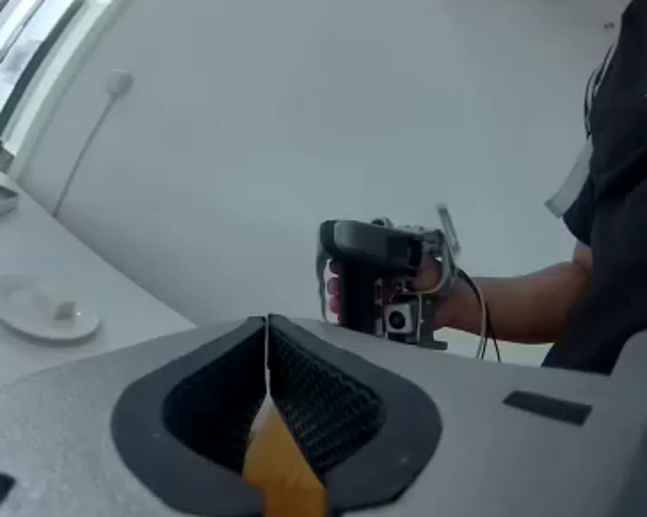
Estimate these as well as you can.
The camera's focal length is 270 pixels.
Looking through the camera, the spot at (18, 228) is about 35 centimeters away.
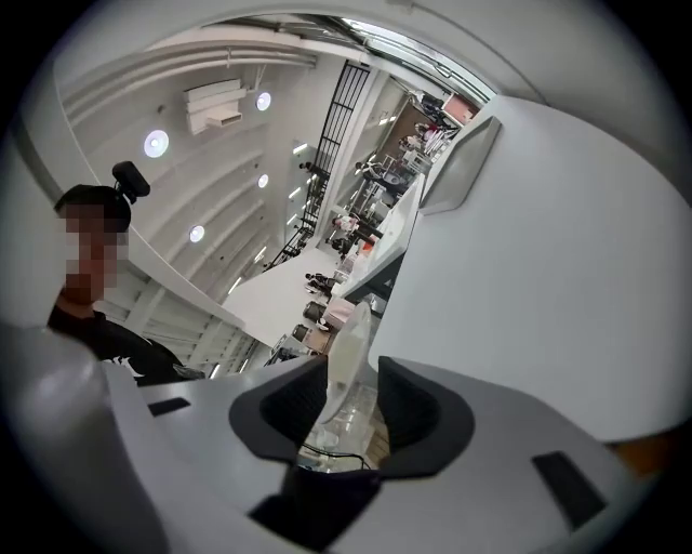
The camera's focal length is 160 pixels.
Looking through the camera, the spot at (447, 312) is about 26 centimeters away.
